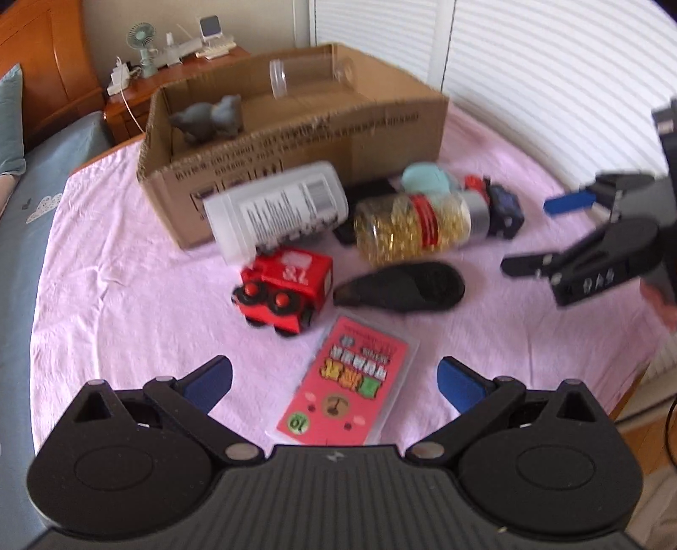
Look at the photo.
Query: Say the depth of the point at <501, 356>.
Result: 17.7 centimeters
Query: Farther one, the point at <591, 224> or the point at <222, 154>?
Result: the point at <591, 224>
Query: What's the 3D distance the point at <222, 154> to the point at <501, 356>?
Result: 21.9 centimeters
Query: Estimate, in the real 3D scene, the distance from the point at <591, 224> to the point at <228, 282>.
Result: 34.8 centimeters
Query: How much distance separates the camera from the point at <228, 282>?
Result: 21.4 centimeters
